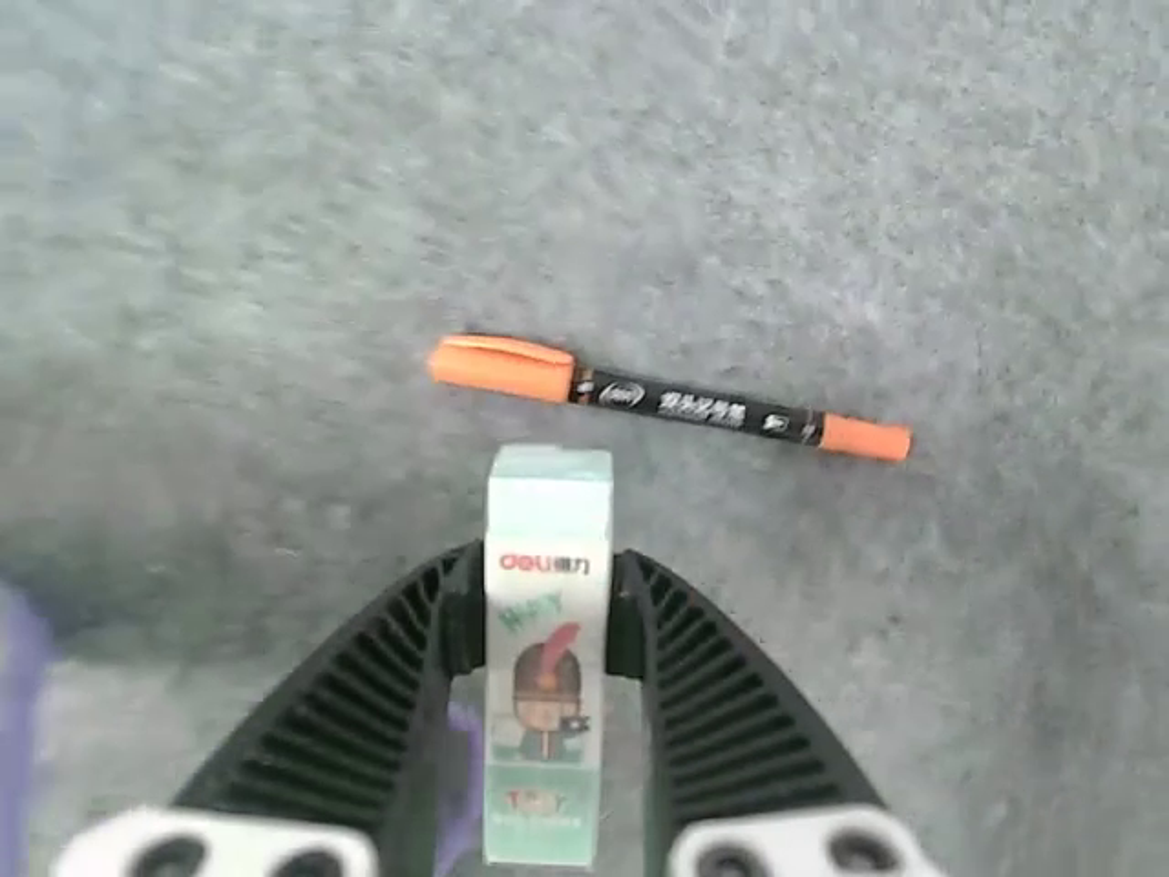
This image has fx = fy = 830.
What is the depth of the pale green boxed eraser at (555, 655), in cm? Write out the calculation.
Physical span: about 1.8 cm
Edge pixels: (487, 653), (603, 657)
Apparent span = sqrt((603 - 487)^2 + (657 - 653)^2) = 116 px
Depth = focal length * physical span / apparent span = 830 * 1.8 / 116 = 12.9 cm
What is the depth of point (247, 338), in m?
0.253
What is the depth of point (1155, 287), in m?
0.241
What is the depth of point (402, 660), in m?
0.109
